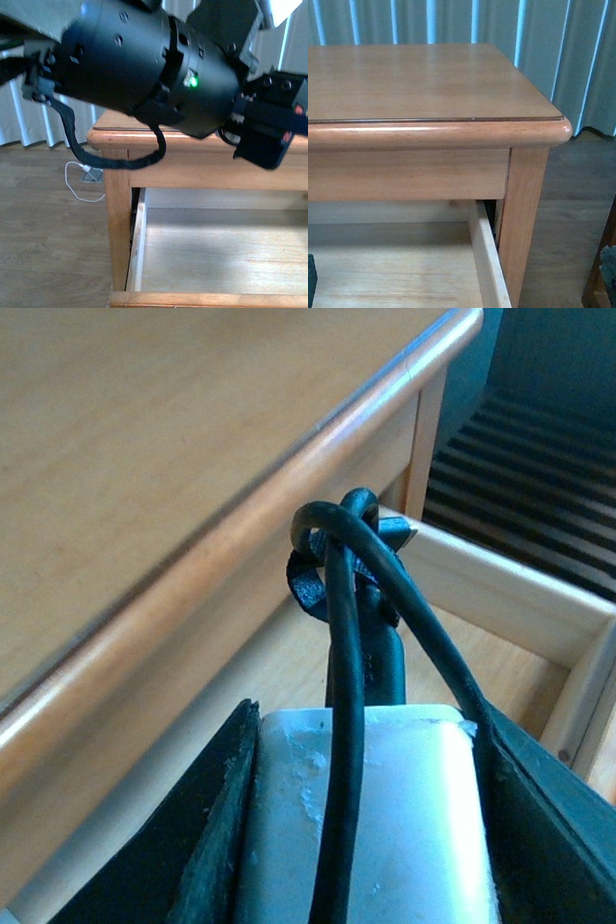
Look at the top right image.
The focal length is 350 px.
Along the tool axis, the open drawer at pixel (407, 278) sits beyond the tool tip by 9.0 in.
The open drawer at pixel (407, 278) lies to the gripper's left.
